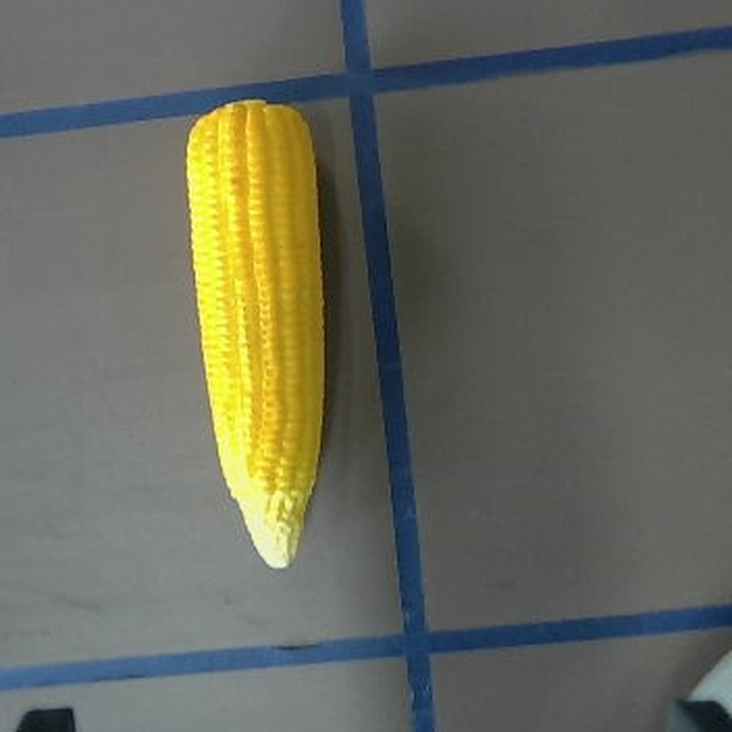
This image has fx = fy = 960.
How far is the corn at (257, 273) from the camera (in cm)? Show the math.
Physical size: about 18.4 cm
Opposite edges: (246, 102), (277, 567)
Apparent size = sqrt((277 - 246)^2 + (567 - 102)^2) = 466 px
Distance = focal length * physical size / apparent size = 960 * 18.4 / 466 = 37.9 cm
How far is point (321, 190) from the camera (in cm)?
40.2
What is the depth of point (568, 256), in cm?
39.7
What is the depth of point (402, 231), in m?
0.400
